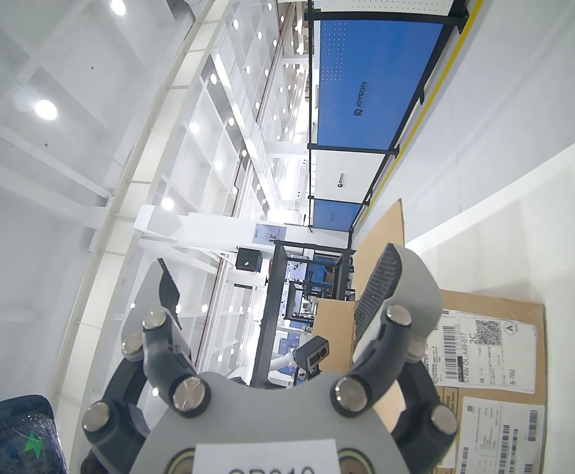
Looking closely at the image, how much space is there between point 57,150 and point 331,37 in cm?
379.0

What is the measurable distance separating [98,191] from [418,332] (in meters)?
4.60

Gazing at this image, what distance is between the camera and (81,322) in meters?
3.07

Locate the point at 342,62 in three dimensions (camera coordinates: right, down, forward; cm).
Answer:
(52.5, -157.2, 194.2)

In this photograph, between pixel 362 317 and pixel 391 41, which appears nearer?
pixel 362 317

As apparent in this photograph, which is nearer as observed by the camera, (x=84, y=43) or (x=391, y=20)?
(x=391, y=20)

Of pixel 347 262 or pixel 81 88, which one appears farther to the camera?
pixel 81 88

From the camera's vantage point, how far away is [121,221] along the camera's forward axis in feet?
11.41

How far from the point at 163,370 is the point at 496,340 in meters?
0.33

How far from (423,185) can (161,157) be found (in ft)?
12.82

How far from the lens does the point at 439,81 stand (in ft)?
6.18

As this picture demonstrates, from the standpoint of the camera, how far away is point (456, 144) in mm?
1548

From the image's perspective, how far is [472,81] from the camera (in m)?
1.38

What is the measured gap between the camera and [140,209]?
3479 mm

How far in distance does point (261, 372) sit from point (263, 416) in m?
1.09

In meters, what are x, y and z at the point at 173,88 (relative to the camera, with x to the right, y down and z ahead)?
(-2.132, -2.743, 3.997)

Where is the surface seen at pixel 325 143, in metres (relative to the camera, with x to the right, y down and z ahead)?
(0.550, -1.196, 2.929)

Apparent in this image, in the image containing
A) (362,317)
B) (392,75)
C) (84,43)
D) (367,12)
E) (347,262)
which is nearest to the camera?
(362,317)

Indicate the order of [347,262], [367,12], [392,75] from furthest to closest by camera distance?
[392,75], [367,12], [347,262]

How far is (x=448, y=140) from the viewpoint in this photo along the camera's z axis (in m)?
1.66

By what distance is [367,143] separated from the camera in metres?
2.87

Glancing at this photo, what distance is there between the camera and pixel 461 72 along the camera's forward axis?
1522mm

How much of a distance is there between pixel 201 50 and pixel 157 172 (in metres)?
2.64
